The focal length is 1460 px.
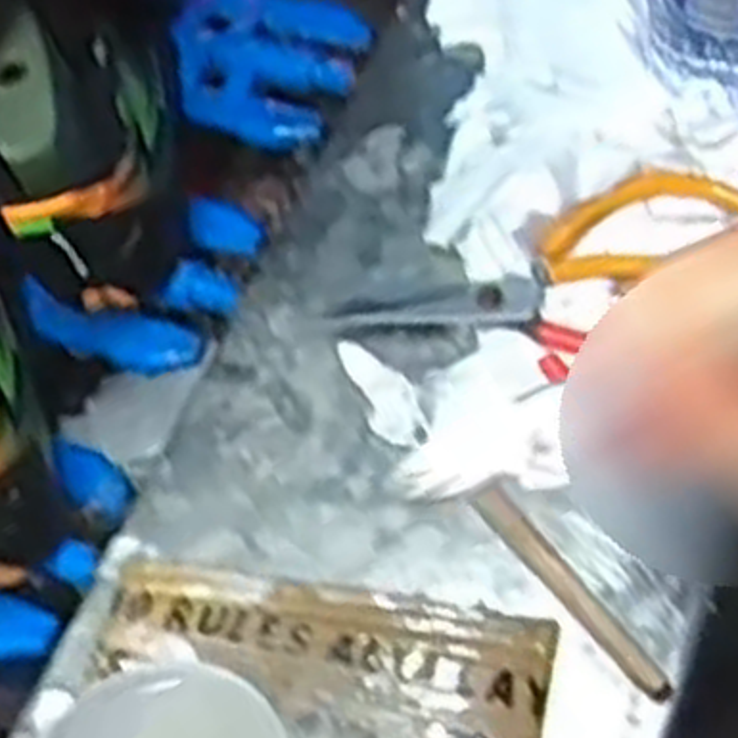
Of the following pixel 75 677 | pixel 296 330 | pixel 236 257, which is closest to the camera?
pixel 75 677

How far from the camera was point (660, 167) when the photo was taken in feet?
2.160

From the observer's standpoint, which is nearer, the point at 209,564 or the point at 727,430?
the point at 727,430

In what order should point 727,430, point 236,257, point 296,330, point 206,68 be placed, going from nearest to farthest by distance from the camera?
point 727,430 < point 296,330 < point 236,257 < point 206,68

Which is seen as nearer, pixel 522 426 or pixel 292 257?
pixel 522 426

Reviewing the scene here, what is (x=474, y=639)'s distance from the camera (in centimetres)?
57.1

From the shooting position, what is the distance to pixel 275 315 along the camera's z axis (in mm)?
673

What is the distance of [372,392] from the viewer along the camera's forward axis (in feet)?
2.066

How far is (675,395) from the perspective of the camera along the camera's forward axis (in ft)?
1.089

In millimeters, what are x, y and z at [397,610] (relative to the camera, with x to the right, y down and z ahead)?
(12, 93, 583)

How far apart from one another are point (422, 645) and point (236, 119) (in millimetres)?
335

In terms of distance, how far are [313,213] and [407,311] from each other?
3.24 inches

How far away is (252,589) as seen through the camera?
594 millimetres

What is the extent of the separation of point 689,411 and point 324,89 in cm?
50.1

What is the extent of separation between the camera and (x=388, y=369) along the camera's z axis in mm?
626

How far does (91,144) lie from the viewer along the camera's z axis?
658mm

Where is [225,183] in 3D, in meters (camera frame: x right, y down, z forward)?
(-0.088, -0.115, 0.905)

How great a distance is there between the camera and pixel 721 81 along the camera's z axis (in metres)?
0.675

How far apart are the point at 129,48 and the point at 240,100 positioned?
0.227 feet

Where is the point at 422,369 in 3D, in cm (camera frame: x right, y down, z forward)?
(2.4, 0.0, 64.5)

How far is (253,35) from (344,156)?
144 mm

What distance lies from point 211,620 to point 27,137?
211 mm

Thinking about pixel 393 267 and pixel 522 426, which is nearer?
pixel 522 426
